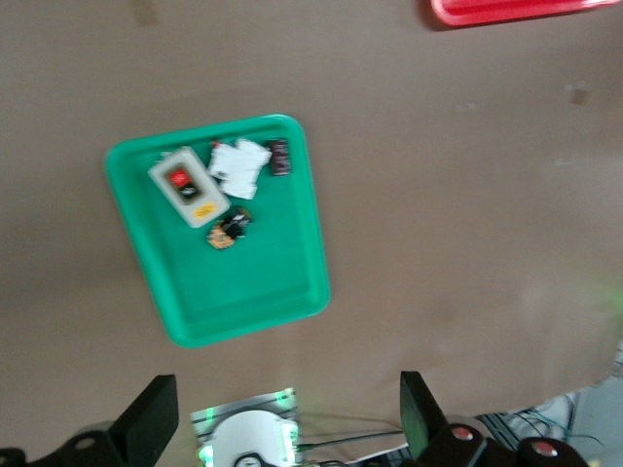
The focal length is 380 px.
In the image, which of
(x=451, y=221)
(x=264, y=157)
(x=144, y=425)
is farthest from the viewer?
(x=451, y=221)

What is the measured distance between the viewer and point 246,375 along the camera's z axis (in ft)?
2.263

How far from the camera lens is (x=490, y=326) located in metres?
0.798

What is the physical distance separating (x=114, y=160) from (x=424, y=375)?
0.709 m

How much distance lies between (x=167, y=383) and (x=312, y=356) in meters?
0.599

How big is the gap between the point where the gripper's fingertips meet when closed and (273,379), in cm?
58.7

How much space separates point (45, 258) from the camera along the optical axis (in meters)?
0.530

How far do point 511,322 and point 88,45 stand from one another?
2.920ft

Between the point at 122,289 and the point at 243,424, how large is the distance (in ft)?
1.108

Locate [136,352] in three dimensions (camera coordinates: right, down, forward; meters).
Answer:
(-0.294, 0.190, 0.619)

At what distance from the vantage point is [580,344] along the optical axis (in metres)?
0.897

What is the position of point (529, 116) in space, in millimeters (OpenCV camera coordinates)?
(365, -207, 636)

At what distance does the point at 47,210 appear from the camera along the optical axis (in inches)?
20.01

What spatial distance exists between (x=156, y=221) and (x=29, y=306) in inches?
8.91

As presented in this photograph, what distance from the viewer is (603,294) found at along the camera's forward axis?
0.850 m

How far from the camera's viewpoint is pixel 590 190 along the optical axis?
728mm

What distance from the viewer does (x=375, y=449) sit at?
856 millimetres

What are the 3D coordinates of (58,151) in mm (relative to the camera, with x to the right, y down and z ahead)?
(-332, -112, 486)

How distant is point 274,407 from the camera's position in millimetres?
735

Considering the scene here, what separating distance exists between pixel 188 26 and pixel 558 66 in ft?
1.899

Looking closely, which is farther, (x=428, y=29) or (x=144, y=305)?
(x=144, y=305)

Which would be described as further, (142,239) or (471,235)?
(471,235)

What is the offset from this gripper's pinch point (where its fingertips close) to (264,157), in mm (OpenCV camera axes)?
(-59, -174, 359)

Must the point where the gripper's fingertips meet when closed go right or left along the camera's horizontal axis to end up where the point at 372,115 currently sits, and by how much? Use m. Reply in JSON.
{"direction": "right", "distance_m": 0.098}

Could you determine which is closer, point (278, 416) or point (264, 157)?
point (264, 157)

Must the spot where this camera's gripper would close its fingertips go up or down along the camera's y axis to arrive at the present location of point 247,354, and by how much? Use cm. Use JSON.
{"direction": "down", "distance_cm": 14.7}

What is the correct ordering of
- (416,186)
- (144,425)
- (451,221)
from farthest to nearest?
(451,221) → (416,186) → (144,425)
